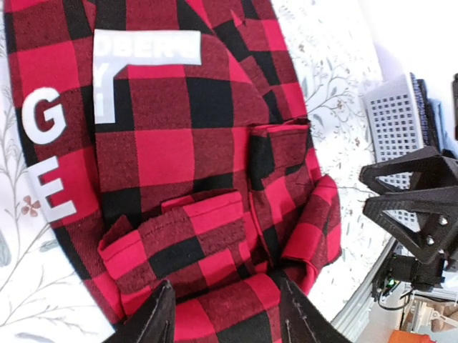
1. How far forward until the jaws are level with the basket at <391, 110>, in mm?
Something like 285 mm.
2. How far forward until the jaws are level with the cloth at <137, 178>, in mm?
Something like 64 mm.
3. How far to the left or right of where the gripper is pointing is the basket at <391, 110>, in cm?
27.5 cm to the right.
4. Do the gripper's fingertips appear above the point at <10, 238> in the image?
Nope.
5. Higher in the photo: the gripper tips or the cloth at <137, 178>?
The cloth at <137, 178> is higher in the photo.
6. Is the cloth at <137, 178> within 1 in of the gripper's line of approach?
Nope.
